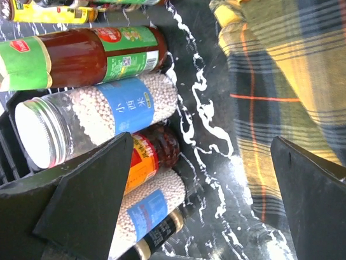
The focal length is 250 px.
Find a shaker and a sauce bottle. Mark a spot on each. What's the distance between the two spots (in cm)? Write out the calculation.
Shaker: at (92, 116), depth ≈ 21.8 cm
Sauce bottle: at (92, 59), depth ≈ 21.4 cm
Difference across the image ≈ 5.0 cm
Depth difference = 21.8 - 21.4 = 0.4 cm
Distance = sqrt(difference across the image^2 + depth difference^2) = sqrt(5.0^2 + 0.4^2) = 5.0 cm
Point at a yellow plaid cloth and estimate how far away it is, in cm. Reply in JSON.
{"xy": [314, 69], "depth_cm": 15.5}
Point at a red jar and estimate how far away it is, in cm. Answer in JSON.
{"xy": [149, 155], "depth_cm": 27.8}
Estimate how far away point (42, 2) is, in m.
0.213
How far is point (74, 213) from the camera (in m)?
0.083
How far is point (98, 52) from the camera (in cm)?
21.7
